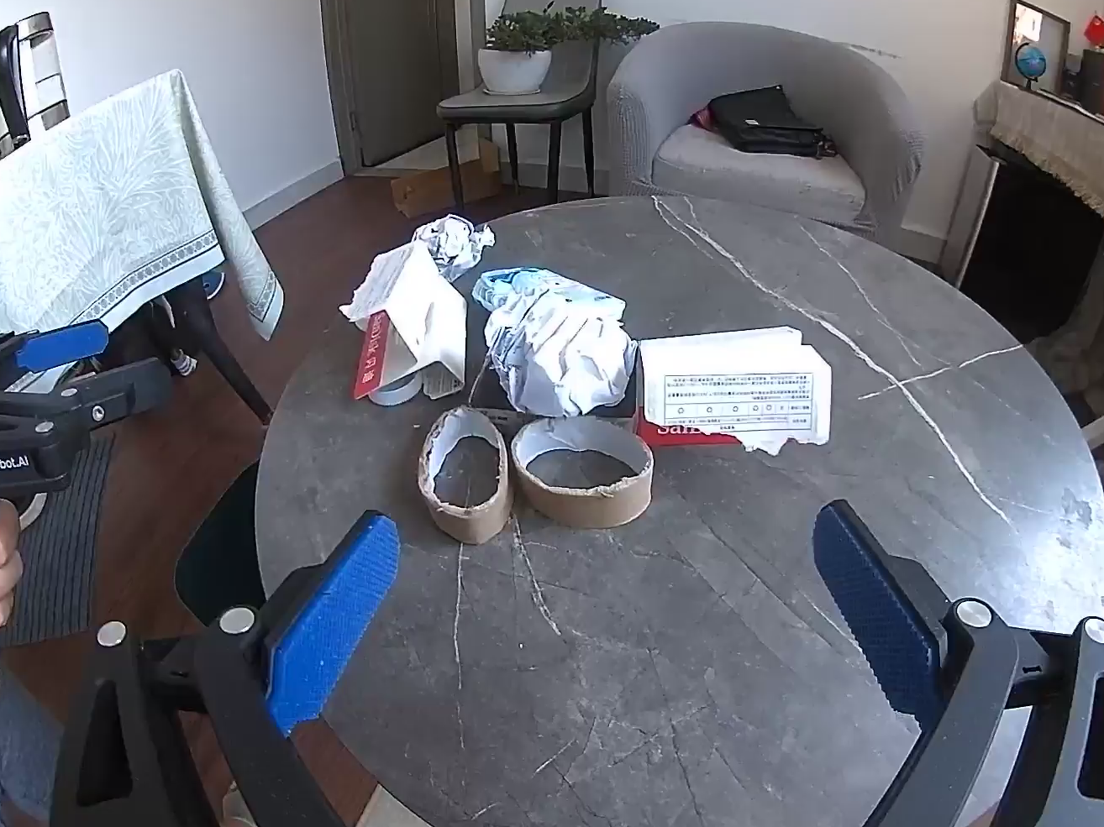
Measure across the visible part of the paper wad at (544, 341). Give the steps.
Actual span ≈ 5.7 cm
Endpoints: (487, 351), (625, 329)
Span in pixels = √((625 − 487)² + (351 − 329)²) = 140 px
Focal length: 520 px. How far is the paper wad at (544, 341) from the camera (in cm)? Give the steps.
Distance = focal length × actual span ÷ span in pixels = 520 × 5.7 ÷ 140 = 21.2 cm
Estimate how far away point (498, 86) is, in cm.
135.0
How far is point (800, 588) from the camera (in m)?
0.169
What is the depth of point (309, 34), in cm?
165.6
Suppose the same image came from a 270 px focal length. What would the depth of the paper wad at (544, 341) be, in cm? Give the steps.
Distance = focal length × actual span ÷ span in pixels = 270 × 5.7 ÷ 140 = 11.0 cm
